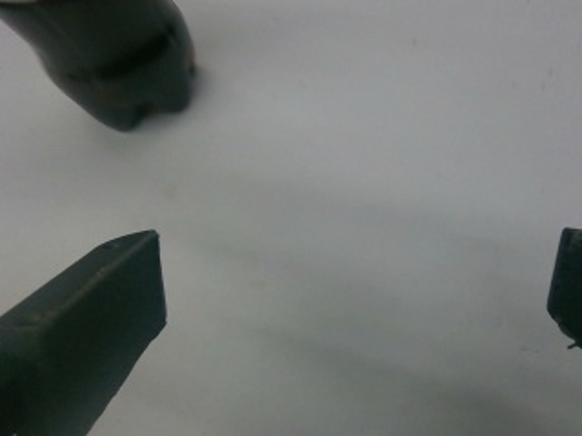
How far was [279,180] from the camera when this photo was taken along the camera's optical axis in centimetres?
17.4

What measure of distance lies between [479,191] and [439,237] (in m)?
0.028

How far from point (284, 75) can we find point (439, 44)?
85 mm

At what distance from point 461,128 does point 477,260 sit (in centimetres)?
6.7

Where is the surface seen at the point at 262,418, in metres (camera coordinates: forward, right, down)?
(0.123, -0.009, 0.062)

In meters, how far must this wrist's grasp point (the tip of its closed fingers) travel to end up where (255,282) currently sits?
0.051

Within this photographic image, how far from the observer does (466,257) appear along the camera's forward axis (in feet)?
0.458

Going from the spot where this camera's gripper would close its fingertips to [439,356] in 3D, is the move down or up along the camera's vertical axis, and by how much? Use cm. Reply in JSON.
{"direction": "down", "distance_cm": 3.8}

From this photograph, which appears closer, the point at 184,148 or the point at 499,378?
the point at 499,378

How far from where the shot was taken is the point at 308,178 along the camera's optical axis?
0.172m

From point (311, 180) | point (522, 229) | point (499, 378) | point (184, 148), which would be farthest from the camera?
point (184, 148)

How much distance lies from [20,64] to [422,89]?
0.249 metres

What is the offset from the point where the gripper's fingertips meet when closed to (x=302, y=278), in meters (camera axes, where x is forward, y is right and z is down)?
(0.035, -0.012, 0.016)

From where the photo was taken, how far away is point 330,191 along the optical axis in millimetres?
166

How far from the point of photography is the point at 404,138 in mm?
175

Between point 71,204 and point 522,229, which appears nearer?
point 522,229

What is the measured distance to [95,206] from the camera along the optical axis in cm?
18.4

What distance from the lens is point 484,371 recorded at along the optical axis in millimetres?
118

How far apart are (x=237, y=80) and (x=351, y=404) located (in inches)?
6.75

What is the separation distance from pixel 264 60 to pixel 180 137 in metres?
0.067

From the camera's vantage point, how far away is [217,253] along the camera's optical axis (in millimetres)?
159

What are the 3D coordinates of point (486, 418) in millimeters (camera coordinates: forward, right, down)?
(111, 57, 59)

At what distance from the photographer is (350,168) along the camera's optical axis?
171 mm

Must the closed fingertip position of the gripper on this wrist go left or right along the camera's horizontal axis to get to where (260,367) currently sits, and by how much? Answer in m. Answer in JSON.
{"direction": "left", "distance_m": 0.026}

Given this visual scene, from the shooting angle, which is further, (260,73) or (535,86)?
(260,73)

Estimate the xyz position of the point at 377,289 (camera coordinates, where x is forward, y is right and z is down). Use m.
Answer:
(0.139, 0.031, 0.026)

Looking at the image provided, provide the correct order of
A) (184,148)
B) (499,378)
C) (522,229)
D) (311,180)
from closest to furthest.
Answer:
(499,378)
(522,229)
(311,180)
(184,148)
